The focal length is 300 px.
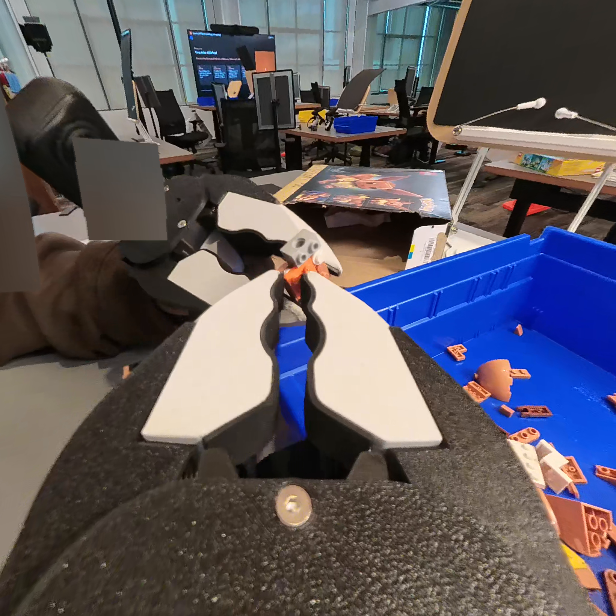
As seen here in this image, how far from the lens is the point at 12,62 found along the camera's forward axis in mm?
4142

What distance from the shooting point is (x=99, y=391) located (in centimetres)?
26.6

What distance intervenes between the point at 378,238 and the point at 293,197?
0.516 feet

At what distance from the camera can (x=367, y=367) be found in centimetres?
8.3

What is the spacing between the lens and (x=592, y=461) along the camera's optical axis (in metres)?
0.221

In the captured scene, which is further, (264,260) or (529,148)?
(529,148)

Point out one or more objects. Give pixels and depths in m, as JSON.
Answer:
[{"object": "grey brick", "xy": [302, 246], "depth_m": 0.139}, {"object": "printed cardboard box", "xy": [366, 190], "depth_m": 0.481}, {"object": "brown sleeve", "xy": [62, 301], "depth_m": 0.266}]

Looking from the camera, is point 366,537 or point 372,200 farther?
point 372,200

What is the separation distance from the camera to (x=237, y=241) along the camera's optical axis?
0.189 m

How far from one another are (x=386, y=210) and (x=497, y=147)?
168mm

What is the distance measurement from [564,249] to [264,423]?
337 millimetres

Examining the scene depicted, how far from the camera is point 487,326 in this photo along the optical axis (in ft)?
1.045

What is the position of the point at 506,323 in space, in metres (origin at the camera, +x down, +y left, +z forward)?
(0.015, -0.211, 0.334)

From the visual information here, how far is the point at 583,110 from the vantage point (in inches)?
12.97

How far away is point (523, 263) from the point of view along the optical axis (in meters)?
0.295

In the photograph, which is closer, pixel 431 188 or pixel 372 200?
pixel 372 200

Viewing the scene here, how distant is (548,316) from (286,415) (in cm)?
28.1

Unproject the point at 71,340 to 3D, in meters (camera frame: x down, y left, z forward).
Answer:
(0.030, 0.225, 0.279)
